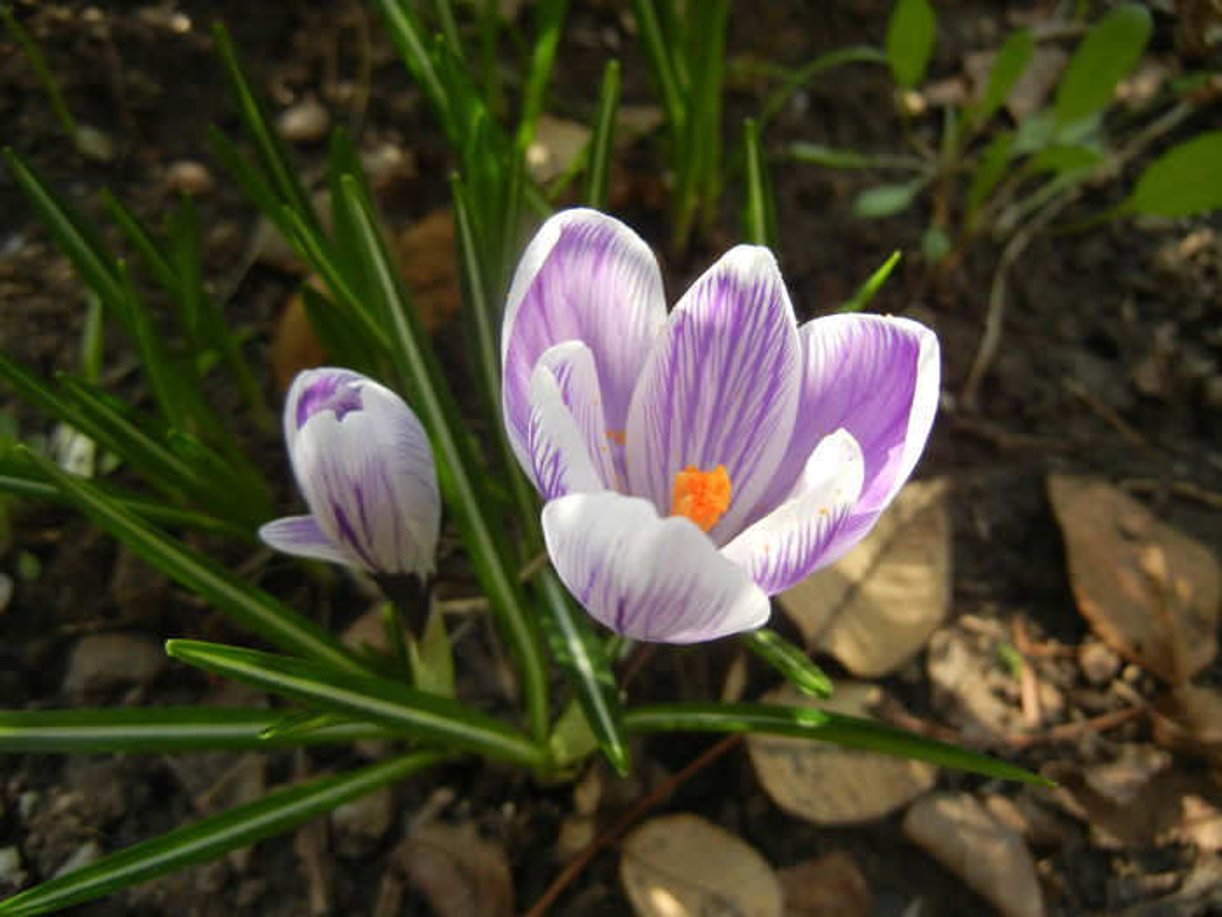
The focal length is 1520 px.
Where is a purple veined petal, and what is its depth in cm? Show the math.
Position in the image: (718, 388)
Edge pixels: (665, 510), (756, 248)
Span in the image = √((756 - 665)² + (510 - 248)²) = 277 px
True span ≈ 3.7 cm
Distance = focal length × true span / span in the image = 1520 × 3.7 / 277 = 20.3 cm
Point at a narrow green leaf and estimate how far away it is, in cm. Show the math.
Position in the image: (453, 461)
Edge pixels: (348, 179), (547, 729)
Span in the image = √((547 - 348)² + (729 - 179)²) = 585 px
True span ≈ 8.5 cm
Distance = focal length × true span / span in the image = 1520 × 8.5 / 585 = 22.1 cm
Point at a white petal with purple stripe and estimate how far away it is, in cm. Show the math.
Position in the image: (648, 570)
Edge pixels: (543, 519), (760, 626)
Span in the image = √((760 - 543)² + (626 - 519)²) = 242 px
True span ≈ 2.8 cm
Distance = focal length × true span / span in the image = 1520 × 2.8 / 242 = 17.6 cm
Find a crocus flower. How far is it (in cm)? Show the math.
Position in the image: (700, 427)
Edge pixels: (501, 339), (882, 507)
Span in the image = √((882 - 501)² + (507 - 339)²) = 416 px
True span ≈ 5.4 cm
Distance = focal length × true span / span in the image = 1520 × 5.4 / 416 = 19.7 cm
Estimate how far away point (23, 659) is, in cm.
26.3
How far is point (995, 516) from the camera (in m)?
0.296
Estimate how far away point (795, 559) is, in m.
0.182
